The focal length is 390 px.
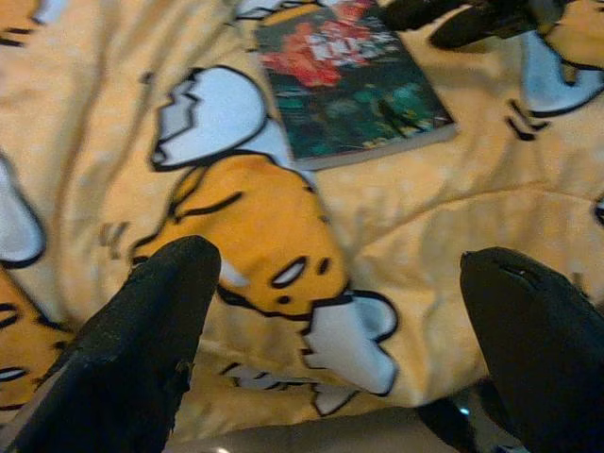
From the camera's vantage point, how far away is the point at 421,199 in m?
0.318

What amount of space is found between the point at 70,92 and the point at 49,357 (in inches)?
8.01

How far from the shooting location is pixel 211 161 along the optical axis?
0.295 metres

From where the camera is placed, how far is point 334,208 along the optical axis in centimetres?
31.1

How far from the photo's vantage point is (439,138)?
1.075 ft

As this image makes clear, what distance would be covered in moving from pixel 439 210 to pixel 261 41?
23.1cm

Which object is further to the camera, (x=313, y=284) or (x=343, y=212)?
(x=343, y=212)

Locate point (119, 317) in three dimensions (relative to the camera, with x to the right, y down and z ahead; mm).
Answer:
(-31, 15, 64)

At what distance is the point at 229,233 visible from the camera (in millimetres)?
271

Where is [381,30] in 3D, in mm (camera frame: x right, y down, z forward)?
(73, -192, 372)

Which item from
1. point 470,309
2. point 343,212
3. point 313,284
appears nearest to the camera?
point 470,309

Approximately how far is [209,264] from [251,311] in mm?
184

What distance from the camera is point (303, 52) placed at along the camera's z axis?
14.37 inches

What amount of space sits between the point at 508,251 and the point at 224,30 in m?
0.383

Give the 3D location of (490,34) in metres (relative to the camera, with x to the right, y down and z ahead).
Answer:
(0.156, -0.165, 0.325)

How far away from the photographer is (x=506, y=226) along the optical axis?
0.330 m

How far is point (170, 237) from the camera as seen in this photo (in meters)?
0.277

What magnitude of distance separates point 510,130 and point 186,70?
0.291m

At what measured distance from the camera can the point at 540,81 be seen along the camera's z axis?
1.152 feet

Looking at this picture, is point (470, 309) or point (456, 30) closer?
point (470, 309)

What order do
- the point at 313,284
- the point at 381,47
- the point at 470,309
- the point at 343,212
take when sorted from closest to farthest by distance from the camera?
the point at 470,309 < the point at 313,284 < the point at 343,212 < the point at 381,47

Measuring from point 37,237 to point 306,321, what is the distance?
0.655 feet

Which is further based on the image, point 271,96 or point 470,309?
point 271,96
